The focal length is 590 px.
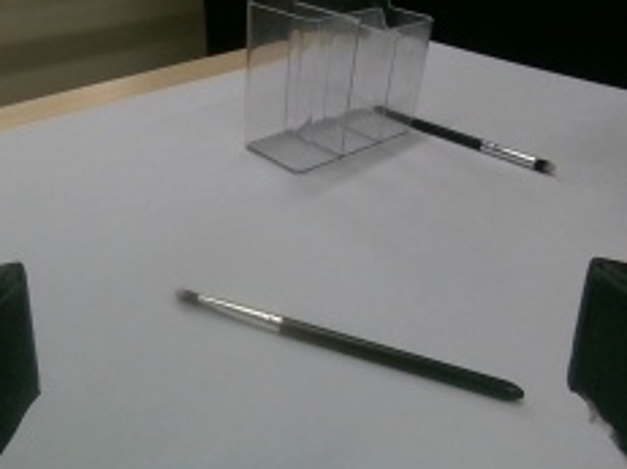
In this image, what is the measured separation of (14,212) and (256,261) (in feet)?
0.480

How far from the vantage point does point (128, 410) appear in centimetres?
21.8

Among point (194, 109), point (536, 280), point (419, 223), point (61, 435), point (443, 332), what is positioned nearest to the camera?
point (61, 435)

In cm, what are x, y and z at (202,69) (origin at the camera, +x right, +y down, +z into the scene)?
(-12.1, -17.7, 62.5)

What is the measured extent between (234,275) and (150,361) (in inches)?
2.78

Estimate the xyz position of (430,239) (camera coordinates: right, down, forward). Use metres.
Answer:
(0.064, 0.003, 0.341)

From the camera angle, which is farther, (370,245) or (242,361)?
(370,245)

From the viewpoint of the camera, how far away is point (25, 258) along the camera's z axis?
0.288m

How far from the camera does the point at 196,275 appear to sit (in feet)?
0.958

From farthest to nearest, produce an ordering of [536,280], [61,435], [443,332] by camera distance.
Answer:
[536,280] > [443,332] > [61,435]

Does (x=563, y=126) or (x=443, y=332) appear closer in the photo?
(x=443, y=332)

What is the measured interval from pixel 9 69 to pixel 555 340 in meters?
1.497

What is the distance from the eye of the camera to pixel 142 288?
27.9 centimetres

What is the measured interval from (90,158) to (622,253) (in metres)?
0.331

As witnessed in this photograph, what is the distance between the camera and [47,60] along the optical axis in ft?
4.816

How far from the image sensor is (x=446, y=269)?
1.044 ft

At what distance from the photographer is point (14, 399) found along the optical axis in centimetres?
7.8

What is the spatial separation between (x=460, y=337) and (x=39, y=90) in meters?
1.506

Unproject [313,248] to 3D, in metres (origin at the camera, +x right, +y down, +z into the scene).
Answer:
(-0.001, 0.008, 0.324)

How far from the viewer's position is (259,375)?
9.48 inches

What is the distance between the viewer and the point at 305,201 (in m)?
0.365

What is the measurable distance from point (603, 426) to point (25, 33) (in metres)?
1.540

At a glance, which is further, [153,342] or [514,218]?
[514,218]
